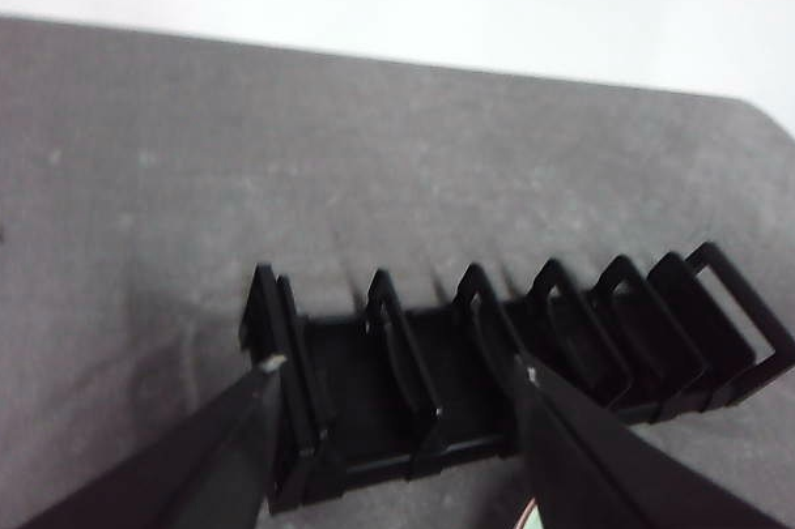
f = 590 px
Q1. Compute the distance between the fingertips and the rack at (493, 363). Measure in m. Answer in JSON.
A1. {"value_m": 0.306}

